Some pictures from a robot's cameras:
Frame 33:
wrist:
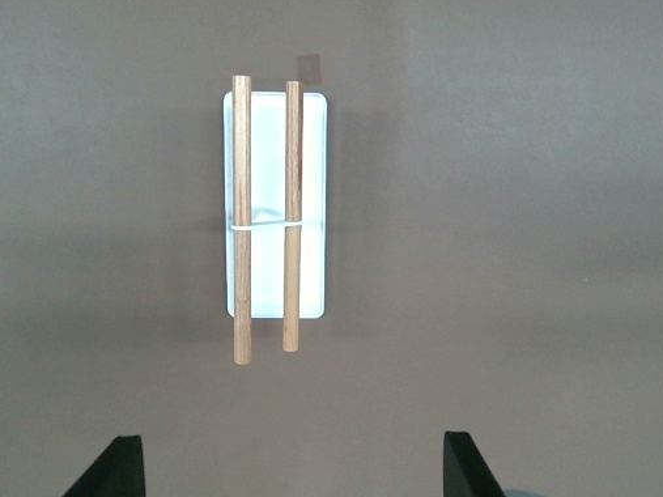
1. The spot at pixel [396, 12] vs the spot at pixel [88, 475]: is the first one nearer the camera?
No
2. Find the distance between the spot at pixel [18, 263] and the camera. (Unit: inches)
Approximately 21.3 inches
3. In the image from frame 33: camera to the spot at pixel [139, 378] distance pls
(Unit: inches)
Approximately 22.5 inches
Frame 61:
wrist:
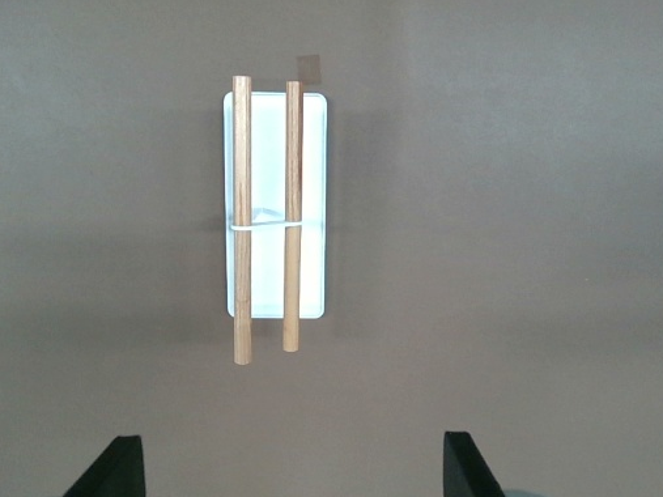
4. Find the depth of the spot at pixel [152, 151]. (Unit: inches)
Approximately 20.8 inches
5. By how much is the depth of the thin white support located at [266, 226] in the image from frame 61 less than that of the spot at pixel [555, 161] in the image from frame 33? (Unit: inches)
4.0 inches
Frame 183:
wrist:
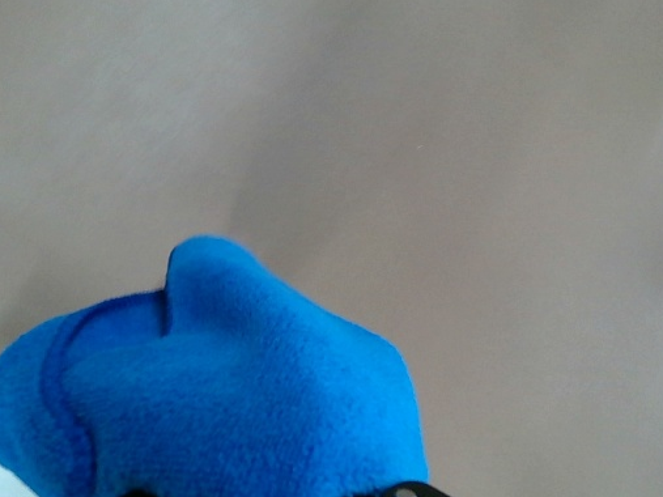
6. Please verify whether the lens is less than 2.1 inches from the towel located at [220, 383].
No
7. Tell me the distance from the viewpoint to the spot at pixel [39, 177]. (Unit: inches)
Approximately 12.2 inches
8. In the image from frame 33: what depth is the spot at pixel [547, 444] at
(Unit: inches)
Approximately 24.0 inches
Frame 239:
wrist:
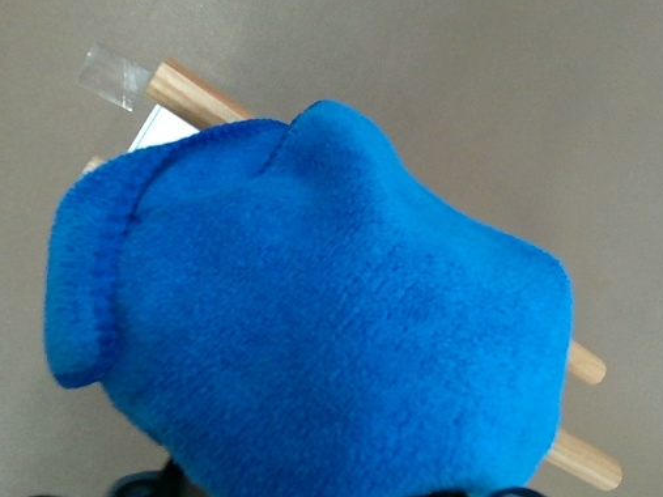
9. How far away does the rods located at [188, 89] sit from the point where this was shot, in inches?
Approximately 6.4 inches
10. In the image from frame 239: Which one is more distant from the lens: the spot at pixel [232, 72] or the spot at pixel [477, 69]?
The spot at pixel [477, 69]
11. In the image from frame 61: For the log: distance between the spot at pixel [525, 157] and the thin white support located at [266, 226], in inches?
Approximately 11.6 inches
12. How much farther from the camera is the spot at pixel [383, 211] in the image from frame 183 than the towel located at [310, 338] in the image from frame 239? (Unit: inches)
12.0 inches
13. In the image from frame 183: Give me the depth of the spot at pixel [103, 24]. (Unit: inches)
Approximately 12.8 inches
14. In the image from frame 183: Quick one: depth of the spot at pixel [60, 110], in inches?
Approximately 12.4 inches
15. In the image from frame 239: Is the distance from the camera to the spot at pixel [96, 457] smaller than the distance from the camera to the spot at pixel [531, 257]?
No
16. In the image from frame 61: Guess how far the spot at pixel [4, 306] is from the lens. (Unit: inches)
Approximately 21.6 inches
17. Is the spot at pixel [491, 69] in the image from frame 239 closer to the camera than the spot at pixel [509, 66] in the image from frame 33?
Yes
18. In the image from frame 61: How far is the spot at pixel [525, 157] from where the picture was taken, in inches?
Approximately 21.6 inches
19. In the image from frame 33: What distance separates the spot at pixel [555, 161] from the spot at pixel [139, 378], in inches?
Approximately 20.5 inches
